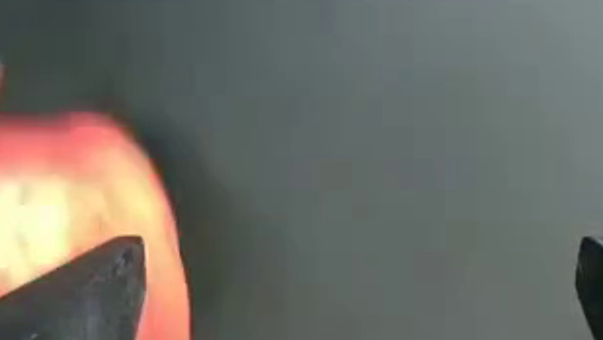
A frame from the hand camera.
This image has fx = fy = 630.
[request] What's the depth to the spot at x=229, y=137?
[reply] Its depth is about 16.1 centimeters.
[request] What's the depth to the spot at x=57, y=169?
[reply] Its depth is about 11.6 centimeters.
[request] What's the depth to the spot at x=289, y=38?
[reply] Its depth is about 16.2 centimeters.
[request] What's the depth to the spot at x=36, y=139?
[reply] Its depth is about 11.7 centimeters.
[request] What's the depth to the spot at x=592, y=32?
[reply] Its depth is about 16.2 centimeters.
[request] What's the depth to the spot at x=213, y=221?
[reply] Its depth is about 16.0 centimeters.
